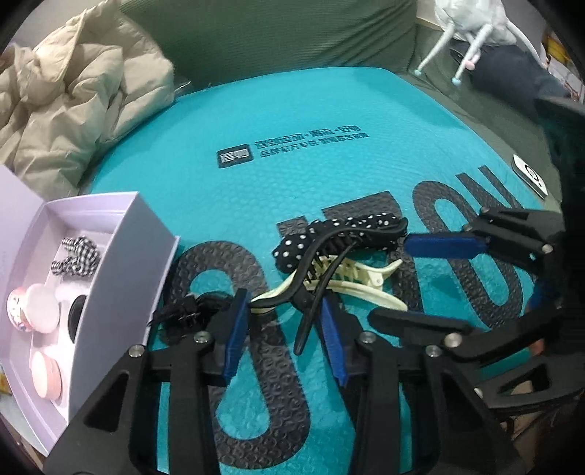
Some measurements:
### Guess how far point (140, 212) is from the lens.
Roughly 12.4cm from the viewpoint.

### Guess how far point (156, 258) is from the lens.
Roughly 14.2cm from the viewpoint.

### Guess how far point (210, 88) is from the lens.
Roughly 39.9cm from the viewpoint.

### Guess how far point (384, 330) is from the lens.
Roughly 10.2cm from the viewpoint.

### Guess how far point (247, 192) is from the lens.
Roughly 20.5cm from the viewpoint.

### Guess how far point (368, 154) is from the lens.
Roughly 23.0cm from the viewpoint.

